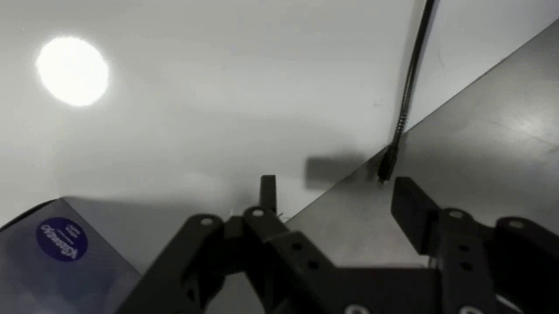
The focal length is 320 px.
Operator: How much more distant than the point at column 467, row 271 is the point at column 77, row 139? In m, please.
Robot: 0.113 metres
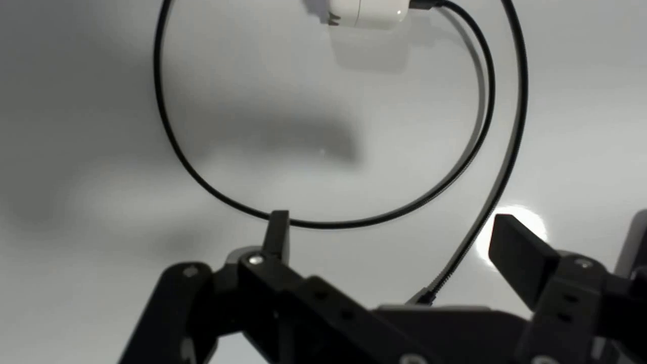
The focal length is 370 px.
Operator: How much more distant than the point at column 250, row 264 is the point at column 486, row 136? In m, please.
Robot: 0.130 metres
